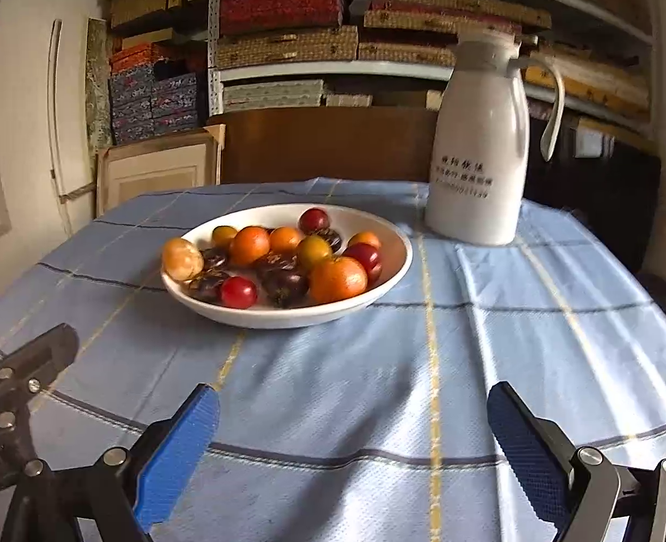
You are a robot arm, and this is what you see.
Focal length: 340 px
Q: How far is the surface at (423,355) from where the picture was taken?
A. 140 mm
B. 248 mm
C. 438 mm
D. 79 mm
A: B
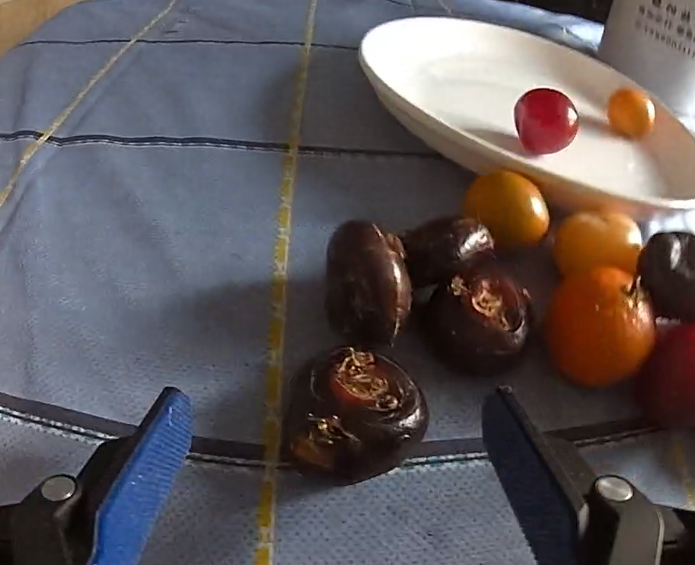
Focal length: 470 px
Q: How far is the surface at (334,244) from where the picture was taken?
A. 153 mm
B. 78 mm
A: A
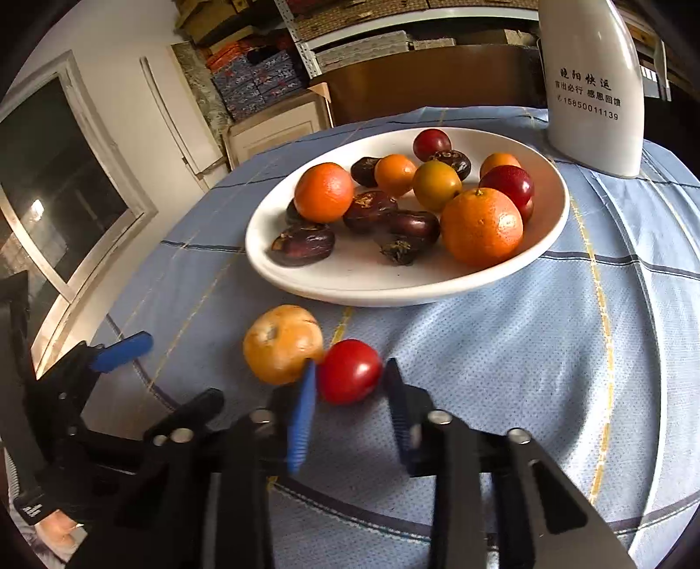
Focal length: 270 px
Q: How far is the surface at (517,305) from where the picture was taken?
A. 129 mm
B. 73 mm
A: A
